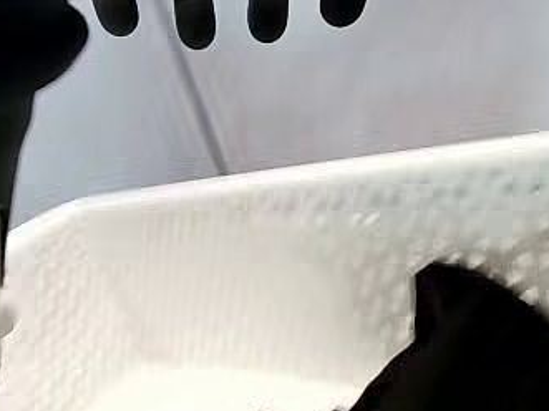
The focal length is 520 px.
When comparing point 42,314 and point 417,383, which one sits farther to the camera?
point 42,314

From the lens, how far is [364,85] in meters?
0.515

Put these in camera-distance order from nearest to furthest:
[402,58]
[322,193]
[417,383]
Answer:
[417,383] < [322,193] < [402,58]

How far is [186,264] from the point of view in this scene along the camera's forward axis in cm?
33.7

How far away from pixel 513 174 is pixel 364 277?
0.089 meters

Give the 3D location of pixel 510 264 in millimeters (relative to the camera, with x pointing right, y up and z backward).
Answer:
(103, -25, -248)

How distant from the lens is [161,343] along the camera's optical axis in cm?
37.3

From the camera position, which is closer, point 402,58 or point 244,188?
point 244,188

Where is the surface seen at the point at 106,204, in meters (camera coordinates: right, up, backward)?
(-0.114, 0.001, -0.347)

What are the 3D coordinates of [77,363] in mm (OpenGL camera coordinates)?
(-130, -103, -344)

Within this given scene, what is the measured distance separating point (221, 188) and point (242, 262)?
4.7 cm

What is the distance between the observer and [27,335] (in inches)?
12.50

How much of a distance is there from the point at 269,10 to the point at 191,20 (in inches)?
1.10

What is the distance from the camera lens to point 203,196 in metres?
0.311

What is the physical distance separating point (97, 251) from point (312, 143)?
0.283 metres

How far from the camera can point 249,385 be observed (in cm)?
33.6

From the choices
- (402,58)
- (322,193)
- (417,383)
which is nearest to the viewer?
(417,383)

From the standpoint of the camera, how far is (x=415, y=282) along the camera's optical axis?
26.8 cm

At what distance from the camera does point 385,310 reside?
28.6 centimetres

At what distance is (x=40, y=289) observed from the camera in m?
0.329

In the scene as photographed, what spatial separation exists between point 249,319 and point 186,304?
47 mm

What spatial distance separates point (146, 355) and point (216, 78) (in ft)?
1.094

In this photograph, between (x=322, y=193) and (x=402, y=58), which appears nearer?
(x=322, y=193)
